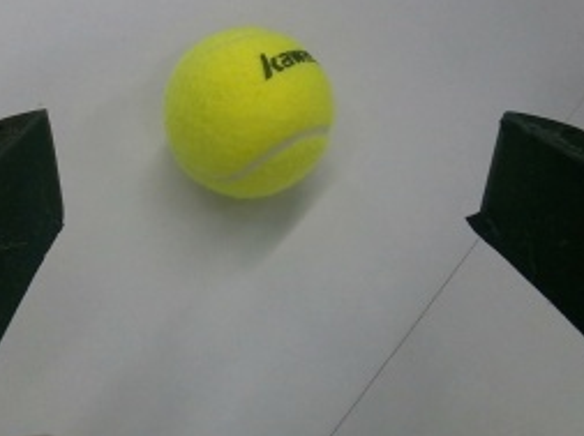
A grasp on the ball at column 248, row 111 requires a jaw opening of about 62 mm.
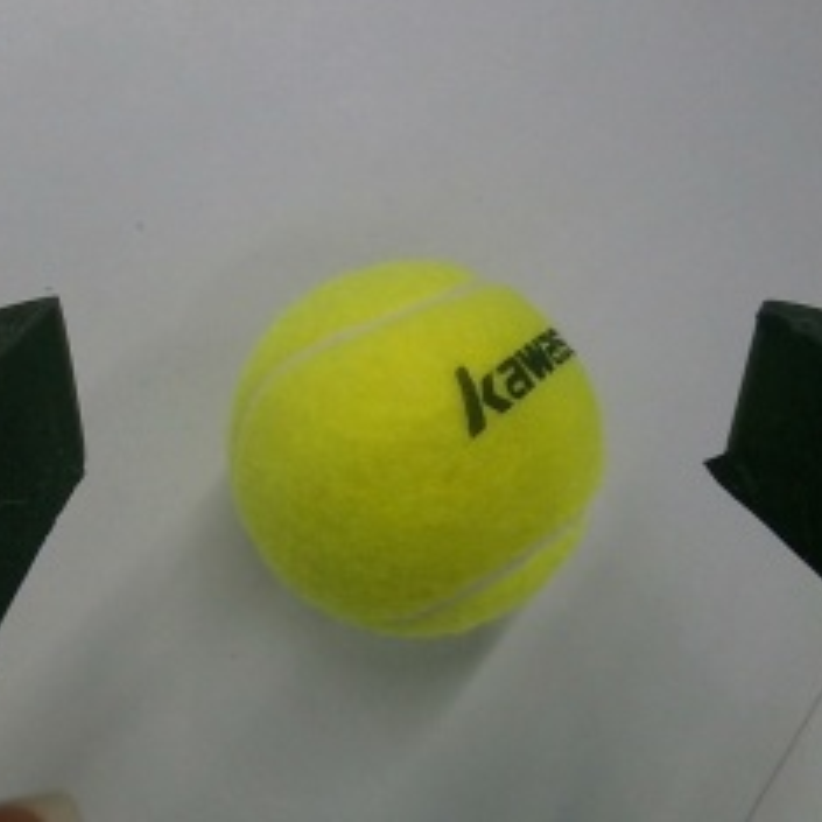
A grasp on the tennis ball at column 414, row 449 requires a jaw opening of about 61 mm.
